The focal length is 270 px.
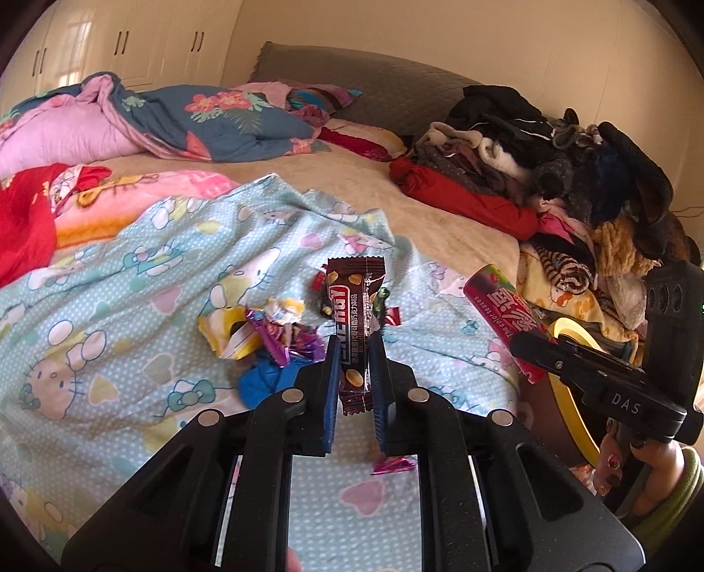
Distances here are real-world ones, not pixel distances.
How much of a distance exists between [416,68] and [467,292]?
1656mm

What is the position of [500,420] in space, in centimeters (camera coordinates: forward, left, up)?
(6.3, -4.3, -4.1)

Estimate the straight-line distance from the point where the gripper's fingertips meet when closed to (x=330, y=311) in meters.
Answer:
0.16

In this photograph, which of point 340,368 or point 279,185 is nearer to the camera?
point 340,368

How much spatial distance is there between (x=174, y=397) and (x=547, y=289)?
39.34 inches

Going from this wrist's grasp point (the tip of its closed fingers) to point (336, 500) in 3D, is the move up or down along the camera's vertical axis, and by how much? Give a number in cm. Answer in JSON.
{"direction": "down", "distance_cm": 12.3}

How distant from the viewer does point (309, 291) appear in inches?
12.17

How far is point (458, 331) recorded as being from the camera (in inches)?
13.05

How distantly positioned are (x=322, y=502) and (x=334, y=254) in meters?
0.30

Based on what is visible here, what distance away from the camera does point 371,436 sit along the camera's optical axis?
19.7 centimetres

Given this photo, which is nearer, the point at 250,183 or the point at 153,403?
the point at 153,403

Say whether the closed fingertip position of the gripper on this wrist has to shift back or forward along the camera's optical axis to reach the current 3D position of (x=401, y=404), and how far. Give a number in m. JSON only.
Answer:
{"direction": "back", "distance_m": 0.054}

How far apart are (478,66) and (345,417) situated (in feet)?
6.09

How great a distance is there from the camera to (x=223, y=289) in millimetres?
256

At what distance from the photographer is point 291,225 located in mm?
380

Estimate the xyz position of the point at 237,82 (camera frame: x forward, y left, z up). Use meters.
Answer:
(1.946, 1.109, 1.933)

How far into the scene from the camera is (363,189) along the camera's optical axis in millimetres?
722

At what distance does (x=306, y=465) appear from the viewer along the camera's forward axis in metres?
0.17

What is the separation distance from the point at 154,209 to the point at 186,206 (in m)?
0.05

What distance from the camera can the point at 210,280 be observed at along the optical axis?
0.27m

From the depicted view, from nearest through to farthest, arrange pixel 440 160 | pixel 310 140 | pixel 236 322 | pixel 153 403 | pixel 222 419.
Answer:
pixel 222 419 < pixel 153 403 < pixel 236 322 < pixel 440 160 < pixel 310 140

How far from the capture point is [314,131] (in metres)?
1.03

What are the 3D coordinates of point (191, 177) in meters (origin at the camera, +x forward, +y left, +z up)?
(0.422, 0.303, 0.194)

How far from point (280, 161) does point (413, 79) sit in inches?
41.87

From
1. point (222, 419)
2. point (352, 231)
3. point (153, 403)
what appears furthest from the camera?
point (352, 231)

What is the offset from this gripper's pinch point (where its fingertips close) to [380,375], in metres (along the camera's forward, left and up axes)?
(-0.041, -0.010, 0.002)
